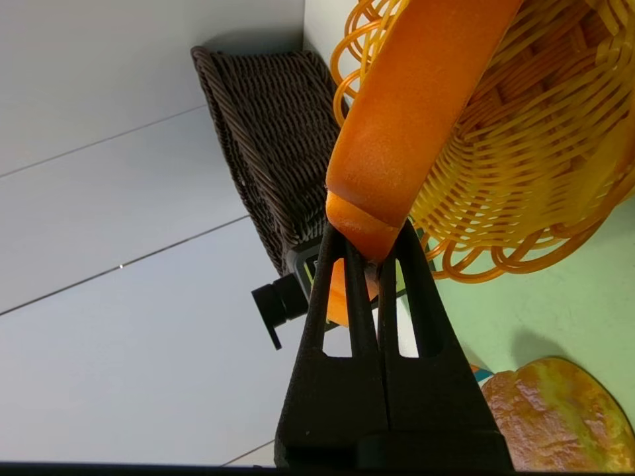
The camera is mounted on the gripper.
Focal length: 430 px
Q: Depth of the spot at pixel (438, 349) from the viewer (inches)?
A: 3.2 inches
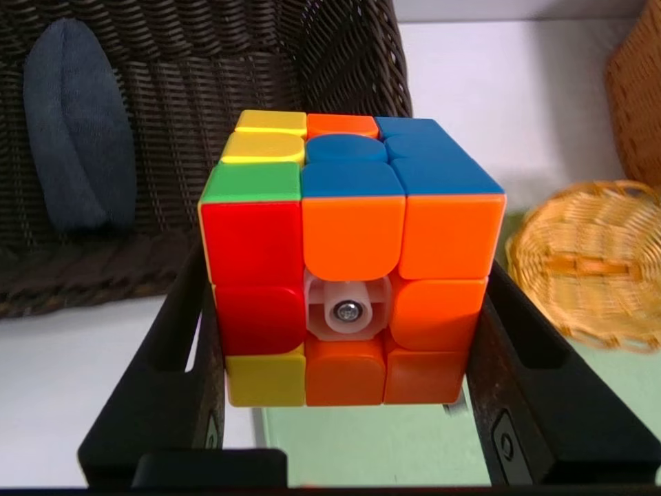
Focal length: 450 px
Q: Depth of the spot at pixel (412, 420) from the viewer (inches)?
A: 12.8 inches
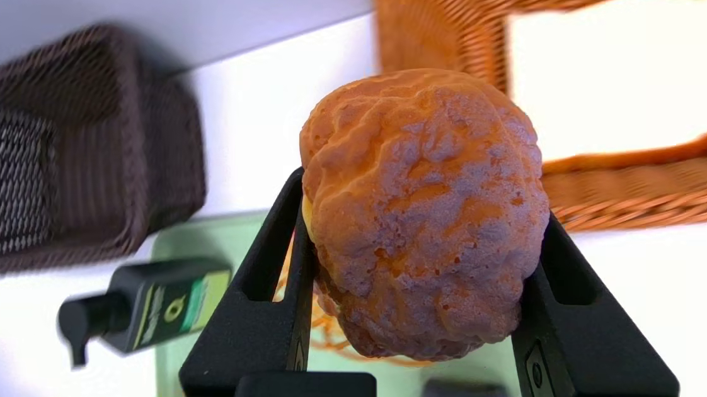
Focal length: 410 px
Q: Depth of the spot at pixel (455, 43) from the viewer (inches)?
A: 11.8 inches
